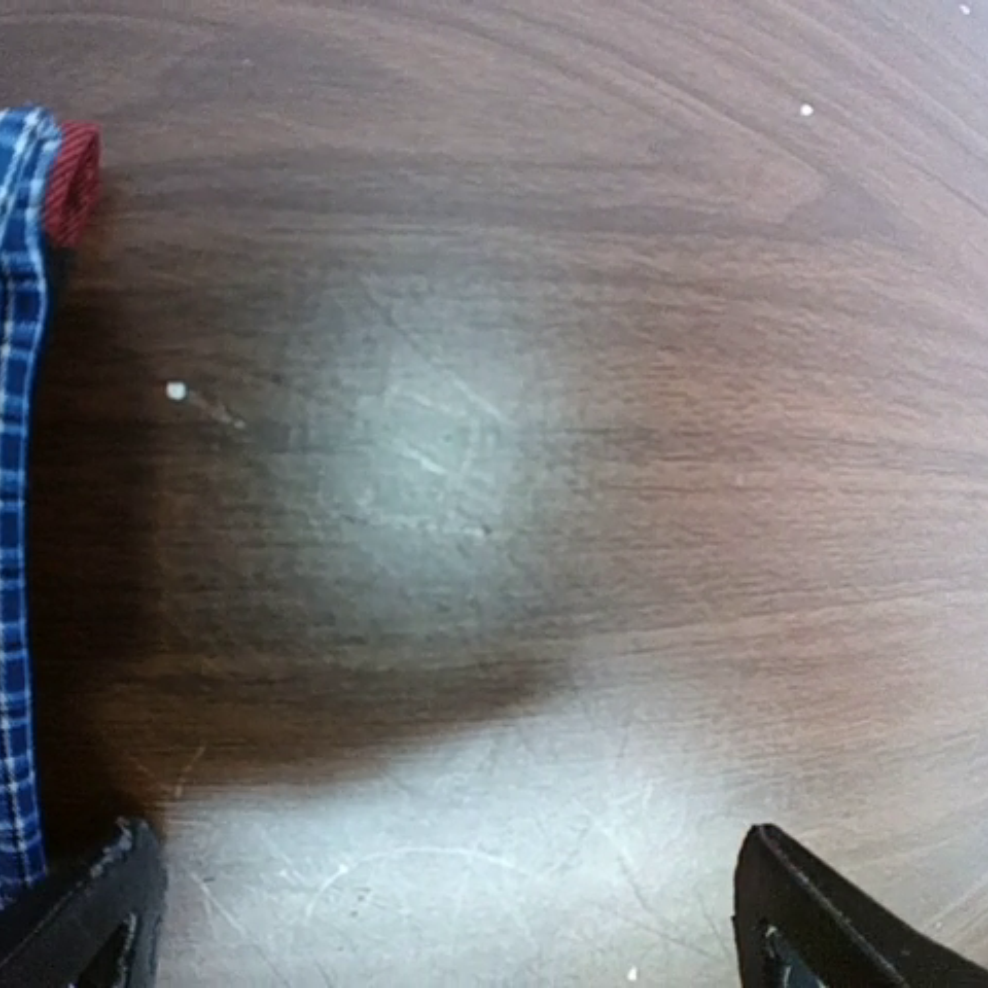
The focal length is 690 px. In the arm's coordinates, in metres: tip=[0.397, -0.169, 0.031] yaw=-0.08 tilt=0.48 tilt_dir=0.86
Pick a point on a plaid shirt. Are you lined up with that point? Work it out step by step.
Plaid shirt: at (19, 145)
Where the gripper would land: (415, 816)
Gap right in the image ≈ -0.056 m
Gap up in the image ≈ 0.097 m
Image right, in the arm's axes = (cos(yaw), sin(yaw)) = (cos(-0.08), sin(-0.08)) = (0.997, -0.080)
Image up, in the arm's axes = (-sin(yaw), cos(yaw)) = (0.080, 0.997)
Move = gap right × image right + gap up × image up = -0.056 × (0.997, -0.080) + 0.097 × (0.080, 0.997) = (-0.048, 0.101) m
Goal = tip + move = (0.397, -0.169) + (-0.048, 0.101) = (0.349, -0.068) m
Length of the move = √((-0.048)² + 0.101²) = 0.112 m
Lined up (within 0.02 m)? 0.112 ≥ 0.02, so no
